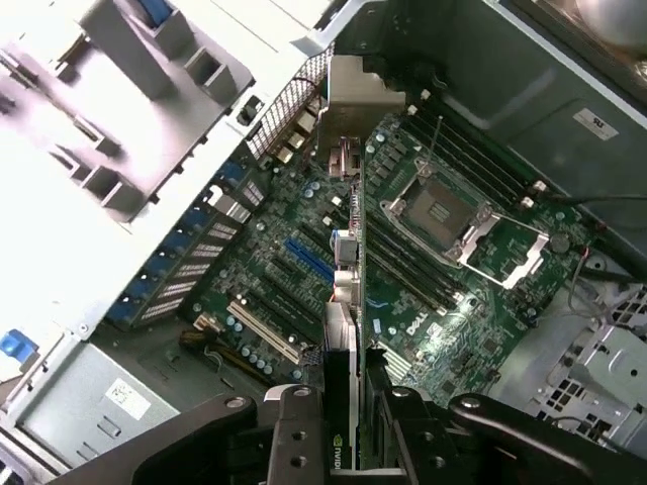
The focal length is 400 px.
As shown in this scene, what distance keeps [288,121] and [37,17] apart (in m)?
0.283

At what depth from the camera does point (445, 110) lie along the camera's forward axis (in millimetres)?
400

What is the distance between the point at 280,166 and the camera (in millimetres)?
393

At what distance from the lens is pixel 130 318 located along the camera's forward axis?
0.281 meters

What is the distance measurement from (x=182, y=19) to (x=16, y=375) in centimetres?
33.8

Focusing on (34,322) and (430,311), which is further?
(430,311)

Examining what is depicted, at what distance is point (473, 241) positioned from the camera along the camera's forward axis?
38.5 centimetres

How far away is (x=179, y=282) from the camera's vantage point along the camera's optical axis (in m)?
0.325

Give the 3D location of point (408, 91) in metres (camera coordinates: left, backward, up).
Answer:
(-0.087, -0.398, 0.157)

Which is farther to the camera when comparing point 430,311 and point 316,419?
point 430,311

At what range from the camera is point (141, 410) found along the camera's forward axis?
0.243m

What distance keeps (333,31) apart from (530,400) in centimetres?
39.3

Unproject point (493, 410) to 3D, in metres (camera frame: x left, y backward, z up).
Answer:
(-0.042, -0.098, -0.041)

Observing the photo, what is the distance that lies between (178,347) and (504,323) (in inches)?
12.10

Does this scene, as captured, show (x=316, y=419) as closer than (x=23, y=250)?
Yes

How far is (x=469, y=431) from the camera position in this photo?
0.316 ft

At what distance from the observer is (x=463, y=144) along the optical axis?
1.304 feet

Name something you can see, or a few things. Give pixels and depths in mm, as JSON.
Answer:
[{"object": "gpu", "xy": [346, 293], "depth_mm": 157}]
